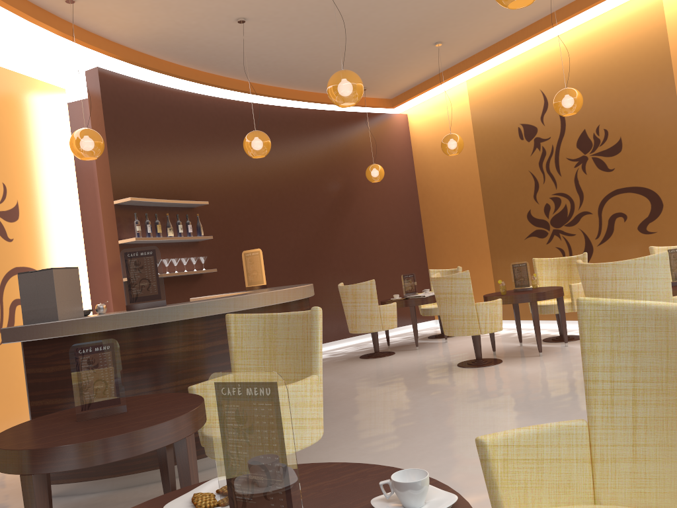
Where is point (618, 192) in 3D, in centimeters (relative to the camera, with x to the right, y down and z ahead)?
(344, -76, 721)

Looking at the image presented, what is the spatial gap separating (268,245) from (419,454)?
5.34 metres

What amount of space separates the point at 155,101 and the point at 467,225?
508cm

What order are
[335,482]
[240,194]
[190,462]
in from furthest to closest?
[240,194]
[190,462]
[335,482]

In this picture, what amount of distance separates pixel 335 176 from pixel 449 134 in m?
2.40

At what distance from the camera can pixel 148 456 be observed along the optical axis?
12.1 ft

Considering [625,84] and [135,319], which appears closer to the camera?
[135,319]

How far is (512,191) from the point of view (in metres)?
8.62

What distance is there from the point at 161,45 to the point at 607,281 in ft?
17.5

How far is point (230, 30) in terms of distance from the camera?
21.5ft

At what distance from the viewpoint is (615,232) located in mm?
7291

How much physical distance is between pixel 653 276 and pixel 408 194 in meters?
6.29

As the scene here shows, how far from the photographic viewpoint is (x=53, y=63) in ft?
21.3

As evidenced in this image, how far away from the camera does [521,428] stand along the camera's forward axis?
5.46 feet

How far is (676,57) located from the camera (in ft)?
21.3

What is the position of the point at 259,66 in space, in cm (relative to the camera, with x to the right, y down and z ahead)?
(-105, -248, 776)

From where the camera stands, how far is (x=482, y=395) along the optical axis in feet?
16.0

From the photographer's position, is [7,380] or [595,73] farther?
[595,73]

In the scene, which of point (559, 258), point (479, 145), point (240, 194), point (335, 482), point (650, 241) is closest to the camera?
point (335, 482)

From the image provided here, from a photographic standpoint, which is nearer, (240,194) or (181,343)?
(181,343)

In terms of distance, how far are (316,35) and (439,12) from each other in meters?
1.46

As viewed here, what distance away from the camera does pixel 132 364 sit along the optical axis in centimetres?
370

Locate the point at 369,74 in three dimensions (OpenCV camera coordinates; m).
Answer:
(0.46, -2.65, 8.67)
